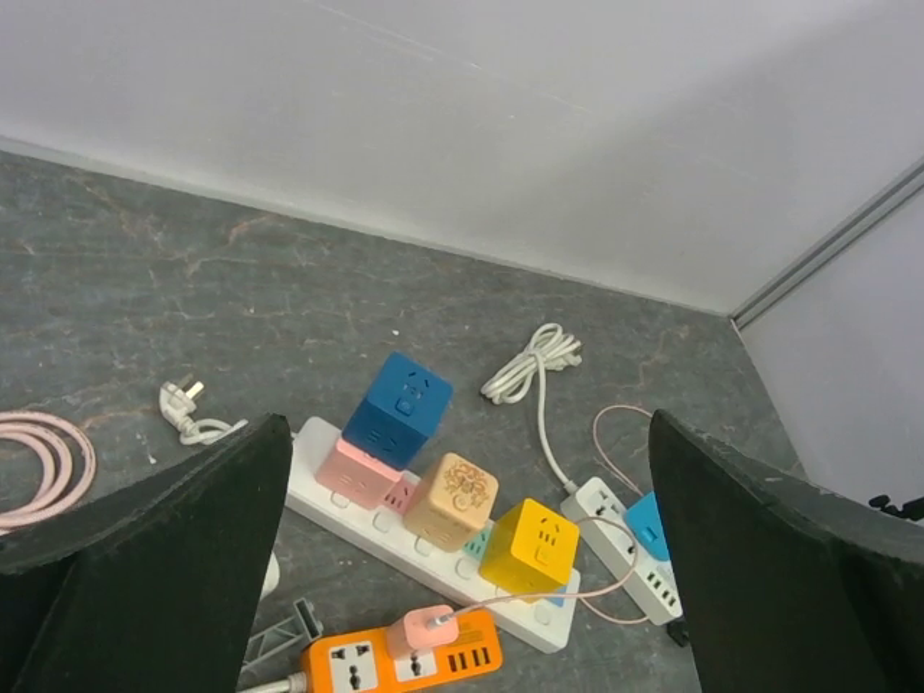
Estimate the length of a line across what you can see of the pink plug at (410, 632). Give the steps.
Actual span ~ 5.4 cm
Endpoints: (386, 639), (454, 620)
Span in pixels = sqrt((454 - 386)**2 + (639 - 620)**2) = 71 px
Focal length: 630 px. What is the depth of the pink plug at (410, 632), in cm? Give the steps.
Distance = focal length * actual span / span in pixels = 630 * 5.4 / 71 = 47.9 cm
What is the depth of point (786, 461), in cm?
91.3
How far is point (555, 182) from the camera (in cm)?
79.8
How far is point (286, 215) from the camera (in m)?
0.736
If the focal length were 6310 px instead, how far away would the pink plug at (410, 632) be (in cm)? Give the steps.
Distance = focal length * actual span / span in pixels = 6310 * 5.4 / 71 = 479.9 cm
